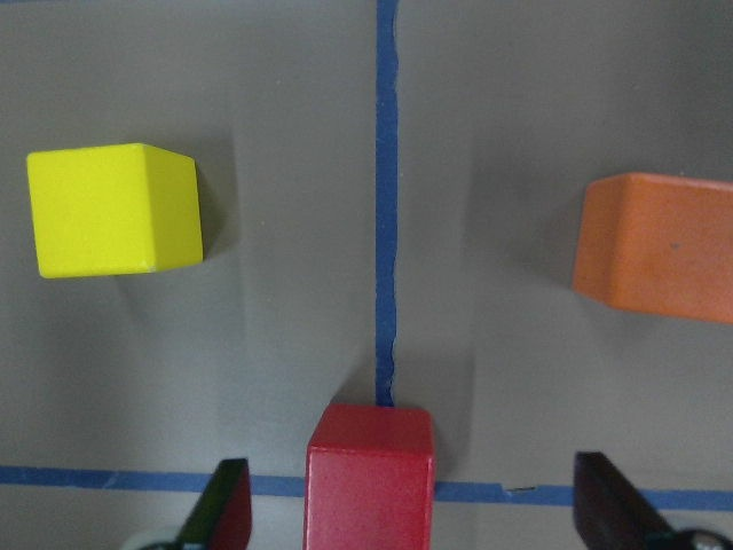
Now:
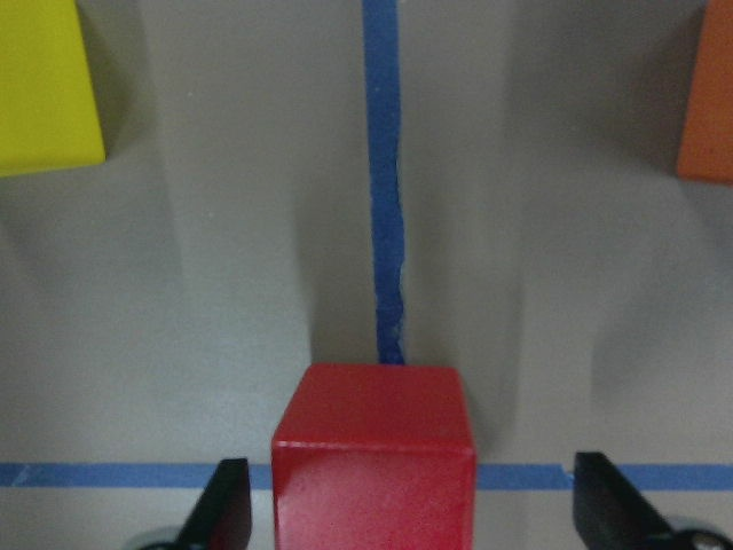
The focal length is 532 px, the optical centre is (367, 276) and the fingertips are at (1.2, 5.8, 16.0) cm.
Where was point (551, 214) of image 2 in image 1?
[493, 312]
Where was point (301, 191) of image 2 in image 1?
[330, 288]
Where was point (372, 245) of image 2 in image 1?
[375, 325]
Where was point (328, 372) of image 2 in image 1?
[341, 409]
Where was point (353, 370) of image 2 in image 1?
[358, 408]
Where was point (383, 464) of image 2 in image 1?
[376, 463]
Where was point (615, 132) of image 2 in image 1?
[534, 262]
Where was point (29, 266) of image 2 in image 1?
[139, 328]
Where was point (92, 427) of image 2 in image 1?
[168, 446]
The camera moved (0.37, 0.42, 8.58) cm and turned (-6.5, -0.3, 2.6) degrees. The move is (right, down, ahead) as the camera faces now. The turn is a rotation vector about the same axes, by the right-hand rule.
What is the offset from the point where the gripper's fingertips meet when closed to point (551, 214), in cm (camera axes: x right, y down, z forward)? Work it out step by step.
Same point in image 1: (493, 312)
Lens distortion: small
With the camera's turn undone = (493, 312) rotated by (6.5, 0.3, -2.6) degrees = (496, 246)
Disparity in x = 496 - 551 = -55 px
Pixels from centre = 496 - 367 = 129 px
Depth = (focal length * move right - pixels from centre * move ahead) / disparity = (532 * 0.37 - 129 * 8.58) / (-55) = (196.84 - 1106.82) / (-55) = -909.98 / (-55) = 16.5 cm
Right of the camera = (x - centre x) * depth / focal length = (551 - 367) * 16.5 / 532 = 5.7 cm
Down from the camera = (y - centre y) * depth / focal length = (214 - 276) * 16.5 / 532 = -1.9 cm
Offset = (right, down, depth) - fingertips = (5.7, -1.9, 16.5) - (1.2, 5.8, 16.0) = (4.5, -7.7, 0.5) cm
Is that point where the fingertips would close? no
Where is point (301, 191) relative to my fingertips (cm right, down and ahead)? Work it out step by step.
Same point in image 1: (330, 288)
Lens distortion: small
With the camera's turn undone = (330, 288) rotated by (6.5, 0.3, -2.6) degrees = (332, 229)
Disparity in y = 229 - 191 = 38 px
Pixels from centre = 229 - 276 = -47 px
Depth = (focal length * move down - pixels from centre * move ahead) / disparity = (532 * 0.42 - (-47) * 8.58) / 38 = (223.44 - (-403.26)) / 38 = 626.7 / 38 = 16.5 cm
Right of the camera = (x - centre x) * depth / focal length = (301 - 367) * 16.5 / 532 = -2.0 cm
Down from the camera = (y - centre y) * depth / focal length = (191 - 276) * 16.5 / 532 = -2.6 cm
Offset = (right, down, depth) - fingertips = (-2.0, -2.6, 16.5) - (1.2, 5.8, 16.0) = (-3.2, -8.4, 0.5) cm
Is that point where the fingertips would close? no
